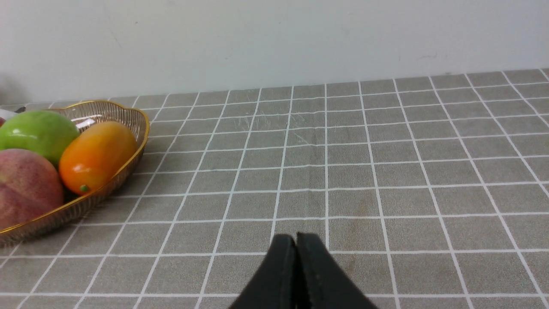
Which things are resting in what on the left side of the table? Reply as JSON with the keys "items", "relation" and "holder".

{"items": "fruit", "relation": "in", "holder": "basket"}

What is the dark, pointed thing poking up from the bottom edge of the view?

It looks like the tip of the robot's own gripper.

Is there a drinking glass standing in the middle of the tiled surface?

No, there isn't.

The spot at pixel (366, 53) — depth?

~537 mm.

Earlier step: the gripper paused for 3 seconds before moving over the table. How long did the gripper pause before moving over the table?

3 seconds

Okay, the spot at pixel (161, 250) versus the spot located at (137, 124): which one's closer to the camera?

The spot at pixel (161, 250).

